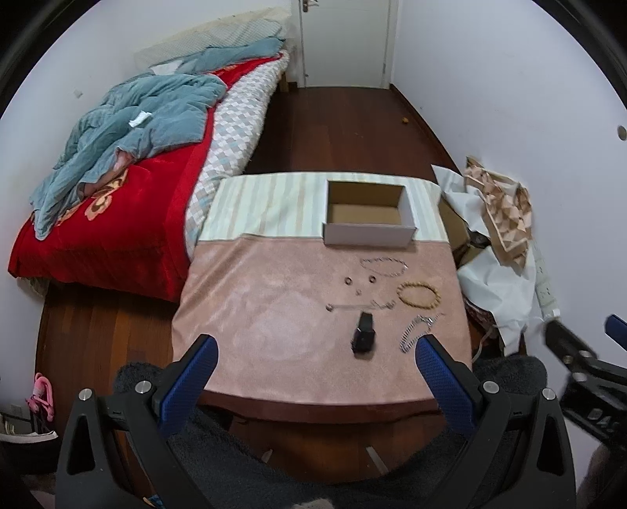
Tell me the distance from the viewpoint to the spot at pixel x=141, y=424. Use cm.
4.5 cm.

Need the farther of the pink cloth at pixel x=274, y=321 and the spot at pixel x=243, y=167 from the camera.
The spot at pixel x=243, y=167.

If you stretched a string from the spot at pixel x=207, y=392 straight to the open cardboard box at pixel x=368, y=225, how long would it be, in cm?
42.2 cm.

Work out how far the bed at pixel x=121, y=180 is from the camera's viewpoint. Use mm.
595 mm.

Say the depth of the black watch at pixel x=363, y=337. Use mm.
355 mm.

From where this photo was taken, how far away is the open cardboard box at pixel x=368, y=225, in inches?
16.8 in.

